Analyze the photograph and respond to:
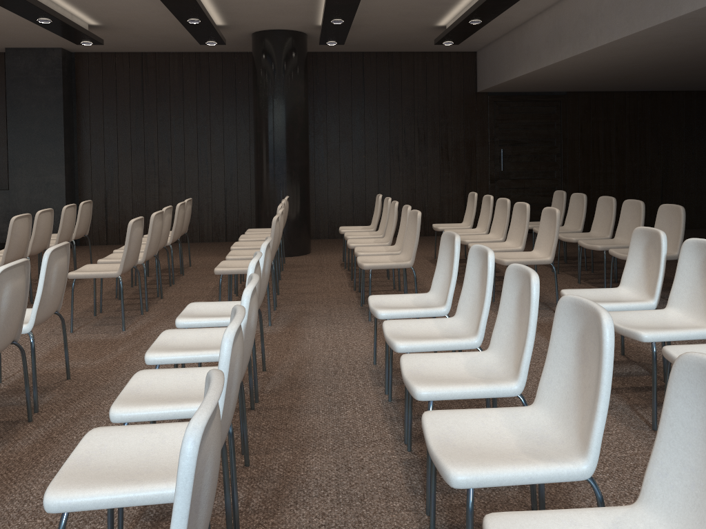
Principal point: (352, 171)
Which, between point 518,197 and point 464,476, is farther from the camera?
point 518,197

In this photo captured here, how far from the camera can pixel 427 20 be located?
7902mm

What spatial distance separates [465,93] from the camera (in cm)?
1035

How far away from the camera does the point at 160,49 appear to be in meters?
9.66

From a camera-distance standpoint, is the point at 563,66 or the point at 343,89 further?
the point at 343,89

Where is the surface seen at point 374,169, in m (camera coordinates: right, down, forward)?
(0.36, -0.04, 10.24)

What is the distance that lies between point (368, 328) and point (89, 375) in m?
2.06

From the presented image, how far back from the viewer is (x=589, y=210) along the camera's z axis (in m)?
10.6

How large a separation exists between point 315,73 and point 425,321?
7.32 metres

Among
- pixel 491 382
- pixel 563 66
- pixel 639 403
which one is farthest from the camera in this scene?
pixel 563 66

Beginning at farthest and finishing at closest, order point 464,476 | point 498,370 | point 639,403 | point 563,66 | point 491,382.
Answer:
point 563,66
point 639,403
point 498,370
point 491,382
point 464,476

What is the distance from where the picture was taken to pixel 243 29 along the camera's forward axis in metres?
8.32

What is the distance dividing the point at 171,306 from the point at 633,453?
419 cm

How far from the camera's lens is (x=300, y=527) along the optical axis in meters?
2.25

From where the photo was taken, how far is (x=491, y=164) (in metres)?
10.4

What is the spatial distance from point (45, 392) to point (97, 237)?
6698mm

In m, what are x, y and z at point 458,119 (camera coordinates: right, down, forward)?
(1.81, -0.89, 10.35)

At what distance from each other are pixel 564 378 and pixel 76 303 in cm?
513

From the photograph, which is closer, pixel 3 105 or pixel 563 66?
pixel 563 66

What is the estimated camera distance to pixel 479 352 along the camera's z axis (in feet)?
9.07

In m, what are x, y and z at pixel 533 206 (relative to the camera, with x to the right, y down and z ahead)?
(3.16, 0.61, 10.54)

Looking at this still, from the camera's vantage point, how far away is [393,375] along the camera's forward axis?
3.81 metres

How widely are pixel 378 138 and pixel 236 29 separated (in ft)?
10.3
